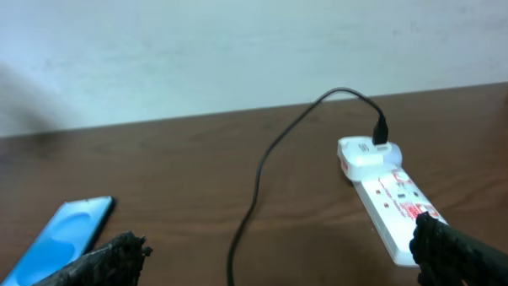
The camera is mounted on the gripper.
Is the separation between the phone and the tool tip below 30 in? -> Yep
